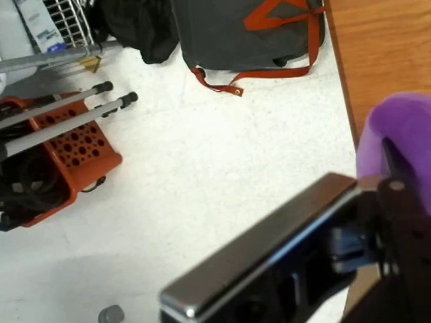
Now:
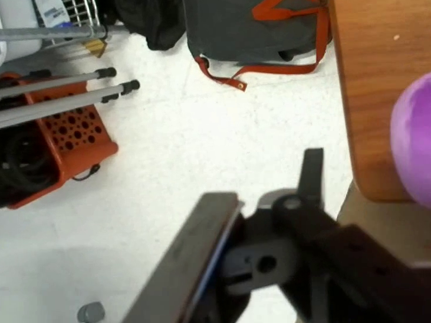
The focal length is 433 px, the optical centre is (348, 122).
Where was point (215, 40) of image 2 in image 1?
[210, 52]
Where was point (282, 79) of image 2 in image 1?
[277, 83]
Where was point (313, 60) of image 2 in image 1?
[306, 63]
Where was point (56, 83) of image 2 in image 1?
[58, 105]
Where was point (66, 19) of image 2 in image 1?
[60, 40]
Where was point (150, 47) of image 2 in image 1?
[146, 61]
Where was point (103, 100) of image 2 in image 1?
[103, 115]
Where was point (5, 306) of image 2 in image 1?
[25, 315]
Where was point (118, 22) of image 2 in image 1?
[111, 37]
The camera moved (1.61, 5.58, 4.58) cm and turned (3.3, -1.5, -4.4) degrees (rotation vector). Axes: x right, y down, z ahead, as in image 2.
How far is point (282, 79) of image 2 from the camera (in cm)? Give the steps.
Same point in image 1: (277, 83)
Lens distortion: small
Without the rotation = (277, 83) rotated by (-3.3, 1.5, 4.4) degrees = (291, 103)
Disparity in y = 103 - 79 = 24 px
Pixels from centre = 103 - 122 = -19 px
Depth = (focal length * move down - pixels from centre * move ahead) / disparity = (433 * 5.58 - (-19) * 4.58) / 24 = (2416.14 - (-87.02)) / 24 = 2503.16 / 24 = 104.3 cm
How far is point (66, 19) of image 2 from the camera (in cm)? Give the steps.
Same point in image 1: (60, 40)
Lens distortion: small
Without the rotation = (60, 40) rotated by (-3.3, 1.5, 4.4) degrees = (85, 46)
Disparity in y = 46 - 19 = 27 px
Pixels from centre = 46 - 122 = -76 px
Depth = (focal length * move down - pixels from centre * move ahead) / disparity = (433 * 5.58 - (-76) * 4.58) / 27 = (2416.14 - (-348.08)) / 27 = 2764.22 / 27 = 102.4 cm
